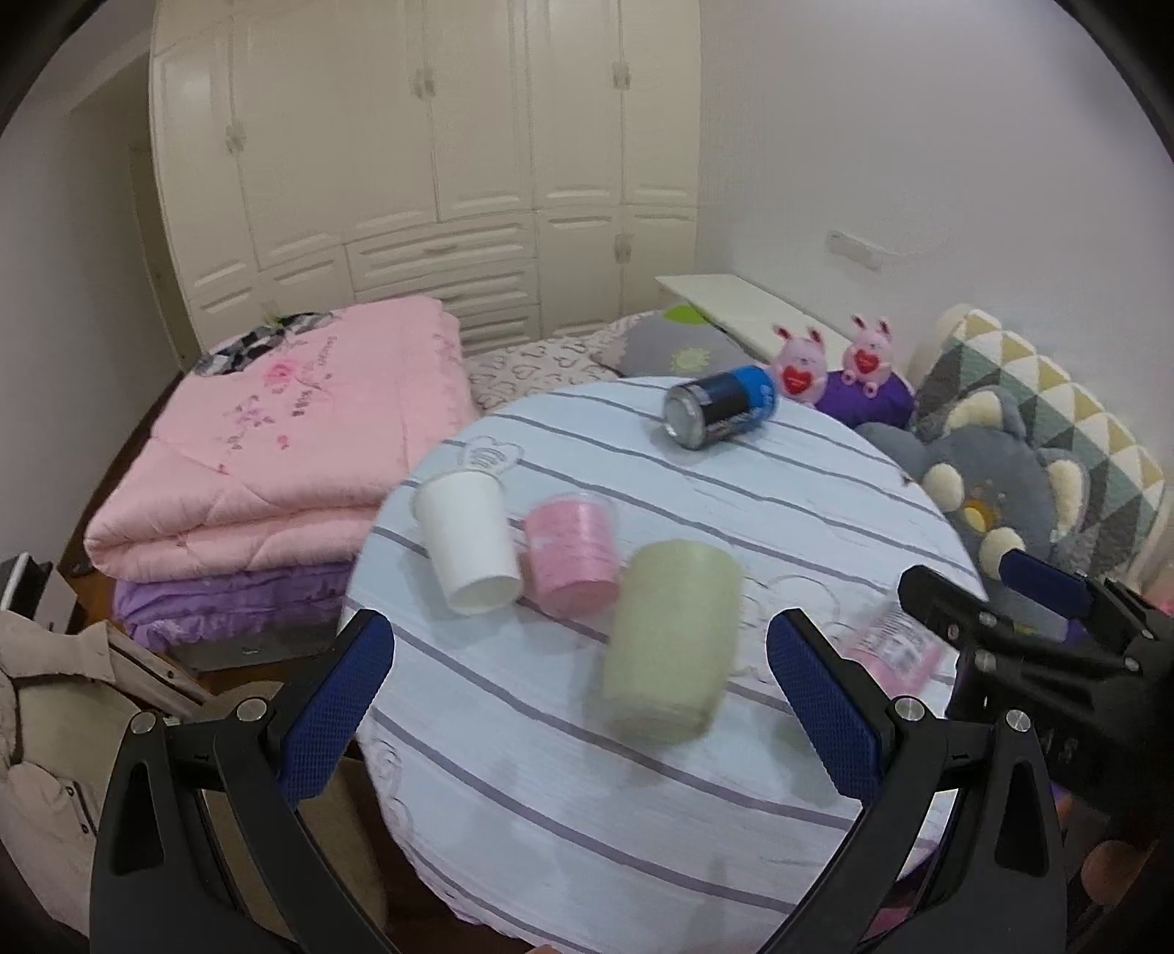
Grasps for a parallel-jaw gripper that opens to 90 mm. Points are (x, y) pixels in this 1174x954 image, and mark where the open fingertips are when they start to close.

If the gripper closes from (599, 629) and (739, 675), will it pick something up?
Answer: Yes

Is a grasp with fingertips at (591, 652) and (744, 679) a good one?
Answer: Yes

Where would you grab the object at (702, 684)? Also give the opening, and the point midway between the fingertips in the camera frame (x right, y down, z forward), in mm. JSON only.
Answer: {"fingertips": [[596, 630], [747, 658]], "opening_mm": 90, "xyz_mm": [54, 93, 244]}

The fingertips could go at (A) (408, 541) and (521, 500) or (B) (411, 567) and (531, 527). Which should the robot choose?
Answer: A

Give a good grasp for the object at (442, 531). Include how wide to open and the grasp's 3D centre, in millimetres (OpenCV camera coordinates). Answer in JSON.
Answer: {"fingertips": [[412, 546], [519, 499]], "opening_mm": 86, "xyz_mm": [-80, 28, 316]}

